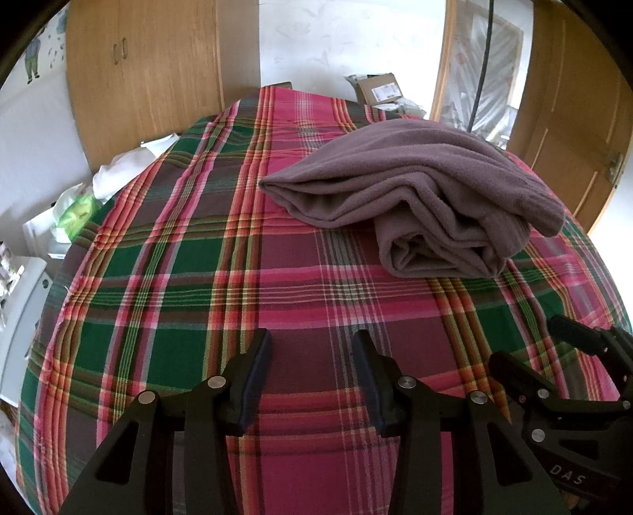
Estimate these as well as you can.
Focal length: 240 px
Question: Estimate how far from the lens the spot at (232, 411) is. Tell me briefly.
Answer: The spot at (232, 411) lies at roughly 0.066m from the camera.

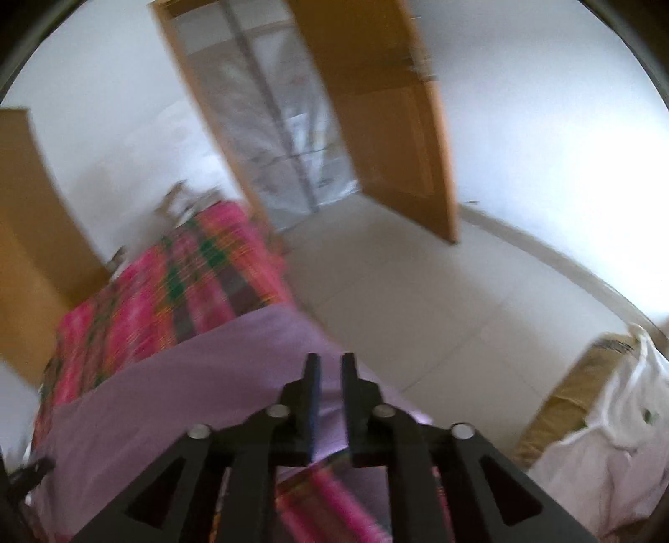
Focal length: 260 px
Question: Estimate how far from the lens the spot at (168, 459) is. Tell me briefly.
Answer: The spot at (168, 459) lies at roughly 0.051m from the camera.

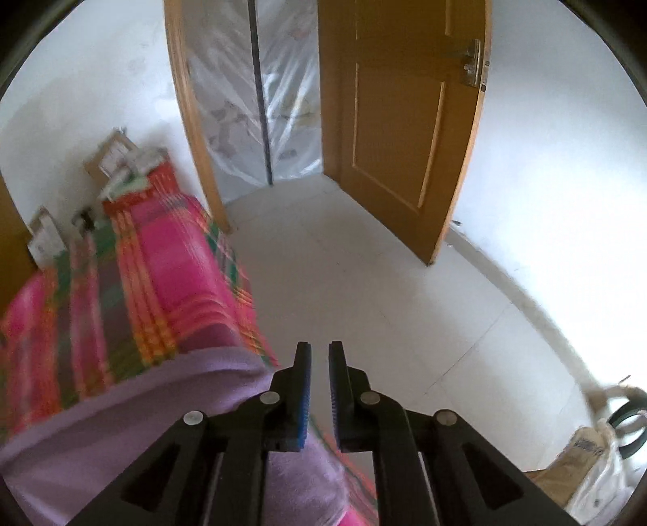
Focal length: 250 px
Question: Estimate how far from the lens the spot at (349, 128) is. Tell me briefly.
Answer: The spot at (349, 128) lies at roughly 1.145m from the camera.

